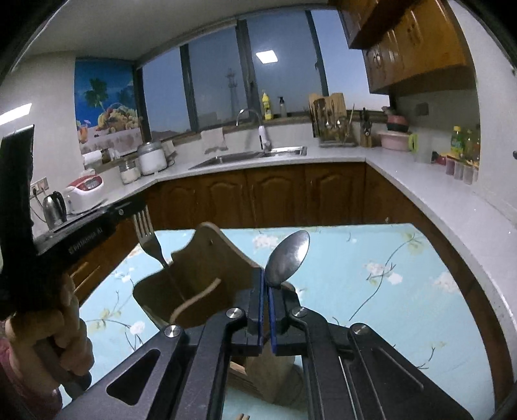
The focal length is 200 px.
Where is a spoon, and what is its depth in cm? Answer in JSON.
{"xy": [286, 258], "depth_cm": 11.1}
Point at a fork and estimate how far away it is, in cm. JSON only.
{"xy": [148, 239], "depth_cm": 17.8}
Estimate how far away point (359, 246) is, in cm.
37.9
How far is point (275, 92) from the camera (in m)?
1.50
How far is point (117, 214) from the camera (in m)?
0.13
